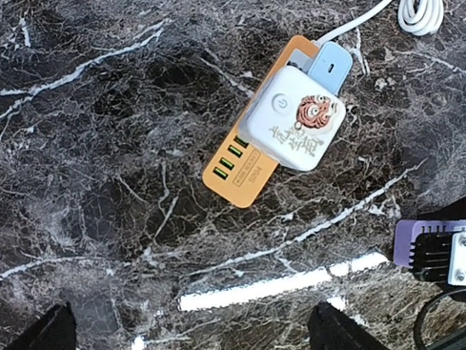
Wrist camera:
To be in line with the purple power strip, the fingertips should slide 213 mm right.
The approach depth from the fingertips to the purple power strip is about 150 mm.
